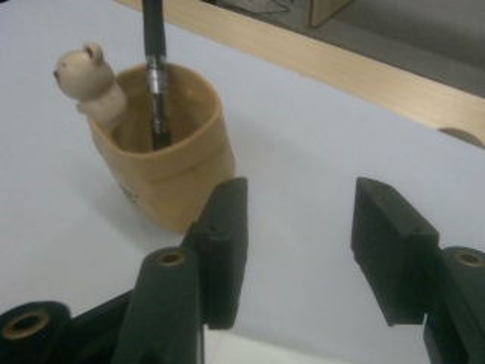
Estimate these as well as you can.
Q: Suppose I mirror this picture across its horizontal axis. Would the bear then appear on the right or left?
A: Left.
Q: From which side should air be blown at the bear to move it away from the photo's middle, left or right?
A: Right.
